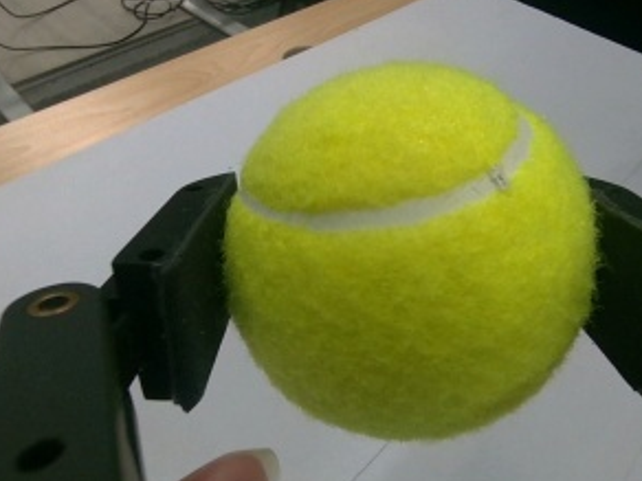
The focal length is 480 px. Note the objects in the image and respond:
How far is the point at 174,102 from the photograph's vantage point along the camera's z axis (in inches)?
17.69

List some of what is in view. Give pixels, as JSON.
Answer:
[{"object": "fuzzy yellow tennis ball", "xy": [407, 247]}]

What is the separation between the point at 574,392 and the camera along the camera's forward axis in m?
0.239

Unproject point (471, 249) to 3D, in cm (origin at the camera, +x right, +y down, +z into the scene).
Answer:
(2.2, 0.1, 6.8)

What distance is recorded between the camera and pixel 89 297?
7.8cm

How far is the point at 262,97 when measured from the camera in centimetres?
41.2

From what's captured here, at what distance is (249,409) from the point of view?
0.778 ft

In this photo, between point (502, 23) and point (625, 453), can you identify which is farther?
point (502, 23)

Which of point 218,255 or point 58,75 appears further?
point 58,75

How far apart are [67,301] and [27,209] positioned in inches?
11.48

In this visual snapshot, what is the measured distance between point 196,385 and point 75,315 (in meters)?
0.024

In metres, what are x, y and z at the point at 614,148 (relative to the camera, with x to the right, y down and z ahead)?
(0.244, -0.077, 0.374)

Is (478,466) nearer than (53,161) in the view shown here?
Yes

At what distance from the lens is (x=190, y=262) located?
3.32 inches

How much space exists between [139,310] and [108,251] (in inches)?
9.63

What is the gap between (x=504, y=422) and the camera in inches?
9.06

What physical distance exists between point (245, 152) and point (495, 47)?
0.294 meters

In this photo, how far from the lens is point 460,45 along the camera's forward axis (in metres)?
0.479
